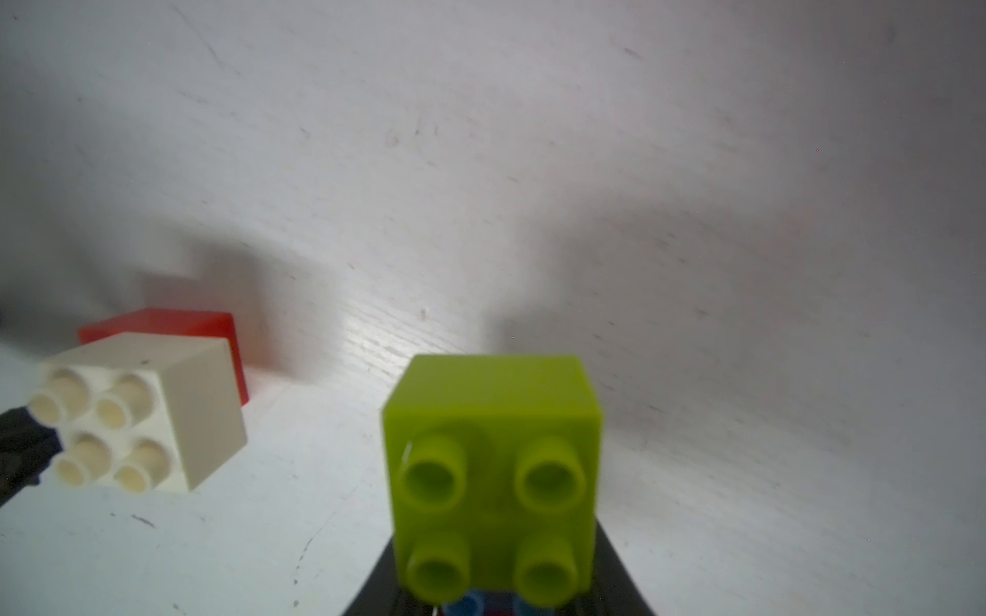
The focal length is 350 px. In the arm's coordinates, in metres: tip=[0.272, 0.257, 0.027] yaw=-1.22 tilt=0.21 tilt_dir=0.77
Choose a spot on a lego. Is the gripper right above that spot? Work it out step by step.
Lego: pixel (135, 399)
Spot straight below the gripper: (498, 450)
Error right in the image ≈ -0.080 m
Error up in the image ≈ 0.034 m
Image right, in the arm's axes = (cos(yaw), sin(yaw)) = (cos(-1.22), sin(-1.22)) = (0.344, -0.939)
Image up, in the arm's axes = (-sin(yaw), cos(yaw)) = (0.939, 0.344)
Move = error right * image right + error up * image up = -0.080 * (0.344, -0.939) + 0.034 * (0.939, 0.344) = (0.004, 0.087) m
New position = tip + move = (0.272, 0.257) + (0.004, 0.087) = (0.276, 0.344) m
Length of the move = sqrt(0.004^2 + 0.087^2) = 0.087 m
Lined up (within 0.02 m)? 0.087 >= 0.02, so no
